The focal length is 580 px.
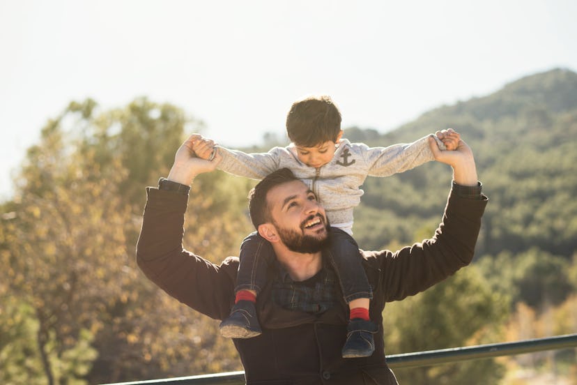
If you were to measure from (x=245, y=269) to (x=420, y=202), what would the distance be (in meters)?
62.6

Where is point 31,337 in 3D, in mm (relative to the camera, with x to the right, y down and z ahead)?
(-5733, 3219, 12922)

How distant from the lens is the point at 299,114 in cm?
201

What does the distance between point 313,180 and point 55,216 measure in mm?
10847

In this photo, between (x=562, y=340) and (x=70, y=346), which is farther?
(x=70, y=346)

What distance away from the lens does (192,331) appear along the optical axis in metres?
11.6

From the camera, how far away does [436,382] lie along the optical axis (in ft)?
66.2

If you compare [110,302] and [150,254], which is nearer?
[150,254]

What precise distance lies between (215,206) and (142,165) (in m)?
2.92

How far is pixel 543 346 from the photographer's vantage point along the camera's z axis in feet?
6.86

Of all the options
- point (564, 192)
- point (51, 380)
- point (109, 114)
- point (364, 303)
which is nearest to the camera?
point (364, 303)

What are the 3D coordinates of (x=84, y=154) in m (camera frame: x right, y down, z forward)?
(-5.30, -0.99, 15.08)

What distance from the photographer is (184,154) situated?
2.01 m

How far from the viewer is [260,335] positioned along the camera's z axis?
1.88 metres

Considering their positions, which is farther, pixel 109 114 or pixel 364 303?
pixel 109 114

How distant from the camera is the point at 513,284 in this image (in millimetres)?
56375

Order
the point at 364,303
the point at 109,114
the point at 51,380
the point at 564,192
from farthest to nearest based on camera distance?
the point at 564,192, the point at 109,114, the point at 51,380, the point at 364,303

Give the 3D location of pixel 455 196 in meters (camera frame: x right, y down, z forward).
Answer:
(0.59, 0.01, 2.04)

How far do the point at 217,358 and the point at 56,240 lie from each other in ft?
13.2

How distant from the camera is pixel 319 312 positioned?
6.27 feet

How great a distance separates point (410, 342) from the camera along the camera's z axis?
2012 cm

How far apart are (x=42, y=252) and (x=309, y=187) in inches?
434

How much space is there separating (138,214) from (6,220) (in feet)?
10.5
